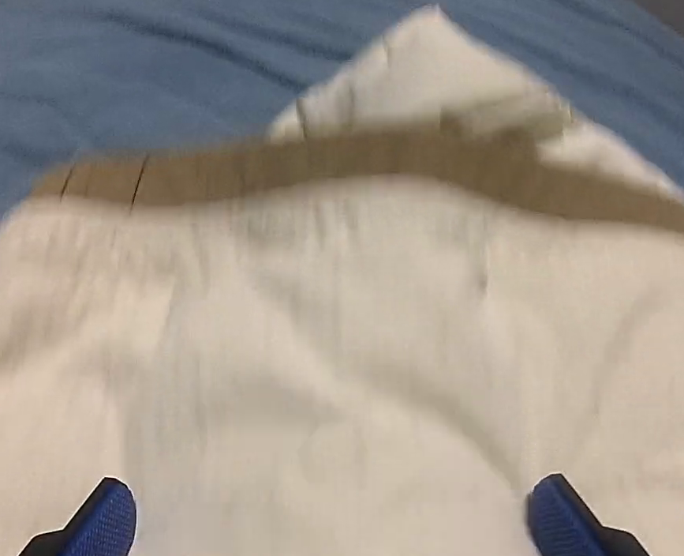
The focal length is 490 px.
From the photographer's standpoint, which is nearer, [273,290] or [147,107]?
[273,290]

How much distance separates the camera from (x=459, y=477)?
0.349ft

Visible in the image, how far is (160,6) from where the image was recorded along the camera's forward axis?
16.07 inches

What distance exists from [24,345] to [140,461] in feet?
0.194

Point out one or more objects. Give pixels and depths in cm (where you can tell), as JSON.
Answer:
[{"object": "large cream garment", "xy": [334, 385], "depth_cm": 12.1}, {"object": "tan waistband", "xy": [334, 171]}]

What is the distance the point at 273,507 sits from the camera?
0.102m

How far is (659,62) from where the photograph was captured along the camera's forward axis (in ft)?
1.509

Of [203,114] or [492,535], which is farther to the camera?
[203,114]

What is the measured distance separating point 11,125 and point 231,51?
0.182m

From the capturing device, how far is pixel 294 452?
11.1cm

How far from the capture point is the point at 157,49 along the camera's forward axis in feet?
1.189

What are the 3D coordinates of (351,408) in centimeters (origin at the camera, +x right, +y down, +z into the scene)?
(0.2, 3.2, 11.8)

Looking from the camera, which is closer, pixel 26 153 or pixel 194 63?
pixel 26 153

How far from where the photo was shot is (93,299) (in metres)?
0.141

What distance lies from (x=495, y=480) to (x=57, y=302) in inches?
5.50

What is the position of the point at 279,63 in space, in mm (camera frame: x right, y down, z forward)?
(-48, -172, 361)

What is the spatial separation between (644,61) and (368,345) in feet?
1.826

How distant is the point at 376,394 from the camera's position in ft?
0.396
